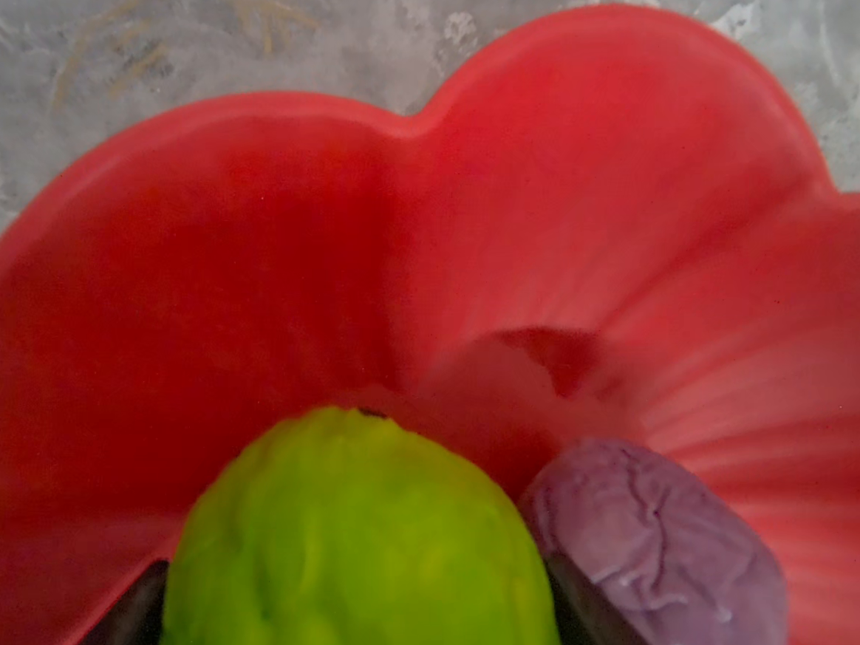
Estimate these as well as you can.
- First claim: the bumpy lime-green ball at (358, 602) is not nearer the camera than the purple ball at (615, 506). Second claim: the purple ball at (615, 506) is not nearer the camera than the bumpy lime-green ball at (358, 602). Which is mistaken, the first claim or the second claim?
- the first claim
- Suppose the purple ball at (615, 506) were carried across to the other side of the gripper. Would the gripper then be to the right of it, as the camera sees it?
- yes
- Switching sharp focus from the purple ball at (615, 506) to the bumpy lime-green ball at (358, 602), should the focus distance move nearer or farther?
- nearer
- If a vertical line is drawn on the image halfway between the purple ball at (615, 506) and the bumpy lime-green ball at (358, 602), is the bumpy lime-green ball at (358, 602) to its right or left?
- left
